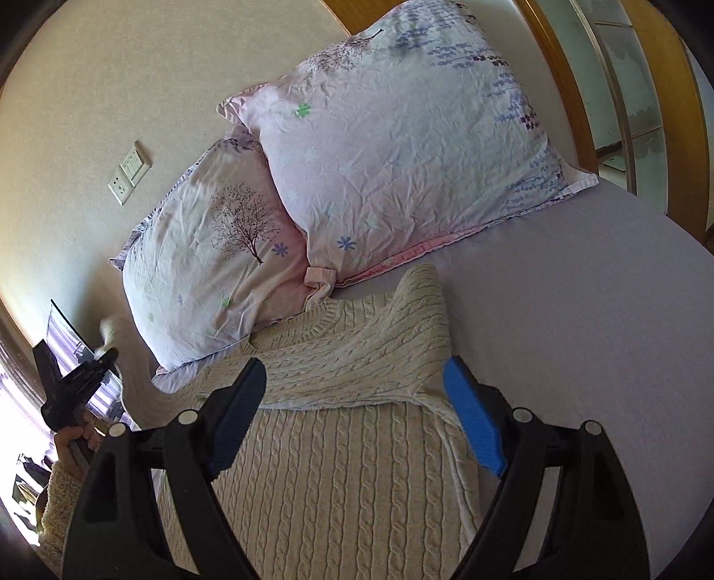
Estimate depth: the lilac bed sheet at (580,321). Measure in cm.
Answer:
18.0 cm
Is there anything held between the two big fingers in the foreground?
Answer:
No, the fingers are wide open and don't appear to be gripping anything, with the knitted garment lying beyond them.
How far is the spot at (475,471) from the lilac bed sheet at (580,321)? Measure in cm.
Answer:
15.5 cm
Using depth, how far is the spot at (250,507) from the spot at (550,209)? Measure in cm.
Answer:
51.7 cm
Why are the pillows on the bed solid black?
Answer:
They aren't black; they are pale pink and white with printed trees and small flowers.
I need to know if the spot at (335,106) is closer than 10 cm to the camera.
Answer:
no
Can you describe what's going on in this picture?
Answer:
A beige cable-knit sweater is laid out on a bed with a plain greyish-purple sheet, below two pale printed pillows leaning together. Two dark gripper fingers reach in from the bottom, and at the left a person's hand holds another black device near one of the sleeves. Behind the bed are a beige wall with white fittings and a curved wooden frame with glass panels.
